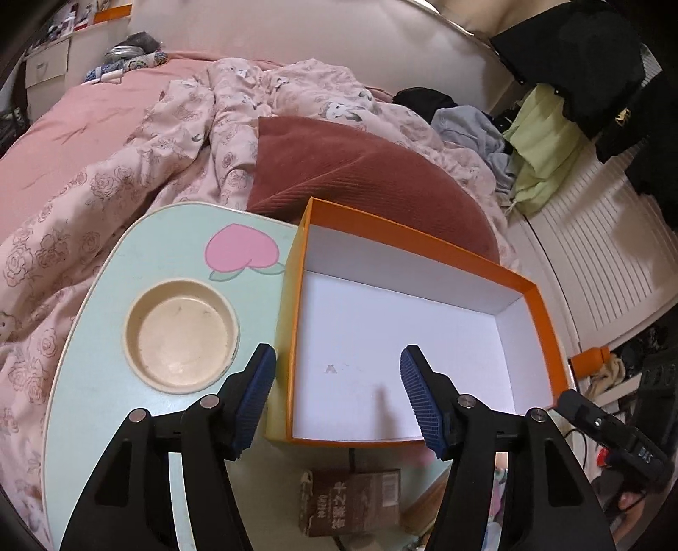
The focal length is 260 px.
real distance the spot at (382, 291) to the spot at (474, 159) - 90.4 cm
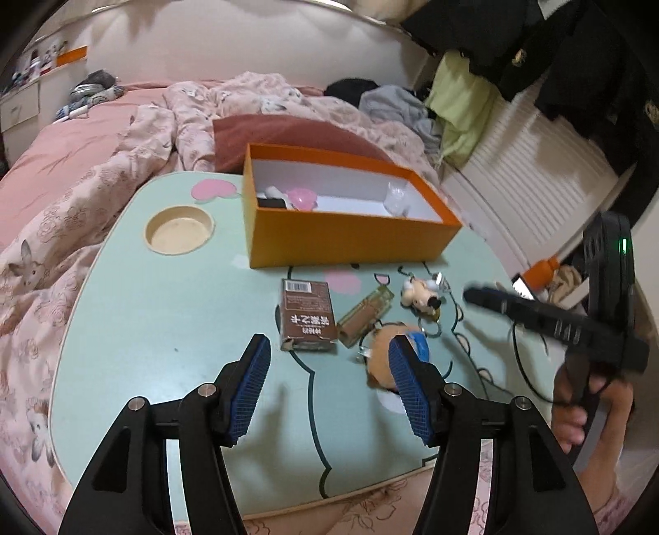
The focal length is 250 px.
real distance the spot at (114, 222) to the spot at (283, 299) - 34.0 cm
